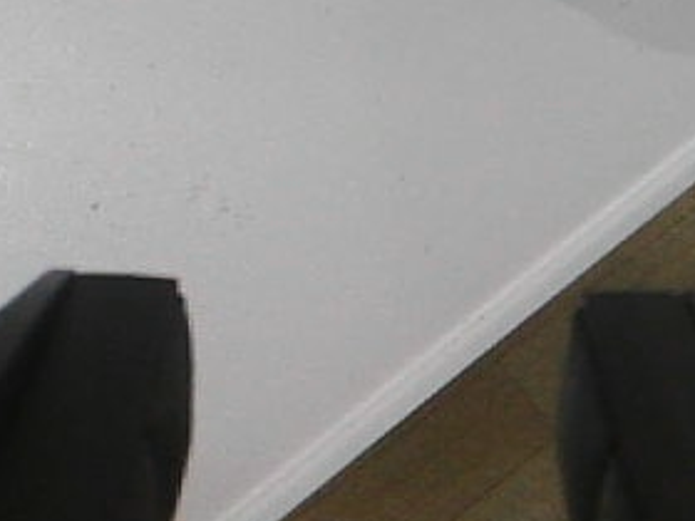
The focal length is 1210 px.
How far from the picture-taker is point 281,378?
12.88 inches

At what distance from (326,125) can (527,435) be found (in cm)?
72.6

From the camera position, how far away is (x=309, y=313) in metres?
0.33

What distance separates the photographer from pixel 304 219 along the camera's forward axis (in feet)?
1.11

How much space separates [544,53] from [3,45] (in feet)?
0.53

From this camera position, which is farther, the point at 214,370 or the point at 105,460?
the point at 214,370

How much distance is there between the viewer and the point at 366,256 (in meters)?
0.34

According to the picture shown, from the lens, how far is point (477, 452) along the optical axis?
1.03m

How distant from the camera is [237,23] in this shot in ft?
1.18

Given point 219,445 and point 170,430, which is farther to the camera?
point 219,445

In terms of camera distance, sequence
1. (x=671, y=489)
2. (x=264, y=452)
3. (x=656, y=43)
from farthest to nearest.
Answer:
(x=656, y=43) → (x=264, y=452) → (x=671, y=489)

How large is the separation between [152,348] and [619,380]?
3.9 centimetres

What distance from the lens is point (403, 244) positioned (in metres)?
0.34

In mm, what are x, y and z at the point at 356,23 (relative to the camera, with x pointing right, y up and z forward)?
(2, 70, 356)

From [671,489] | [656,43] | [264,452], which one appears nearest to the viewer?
[671,489]

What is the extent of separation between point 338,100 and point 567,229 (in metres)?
0.07

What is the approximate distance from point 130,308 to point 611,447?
0.144 feet

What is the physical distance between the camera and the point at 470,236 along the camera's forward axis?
0.34 metres

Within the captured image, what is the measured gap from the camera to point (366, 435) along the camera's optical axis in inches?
12.83

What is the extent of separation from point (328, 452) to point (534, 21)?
0.14m

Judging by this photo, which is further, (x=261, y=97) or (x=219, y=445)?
(x=261, y=97)

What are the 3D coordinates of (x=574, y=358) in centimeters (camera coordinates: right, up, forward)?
(2.0, -0.9, 10.9)

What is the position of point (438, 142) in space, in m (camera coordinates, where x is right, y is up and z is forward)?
(0.026, 0.033, 0.343)
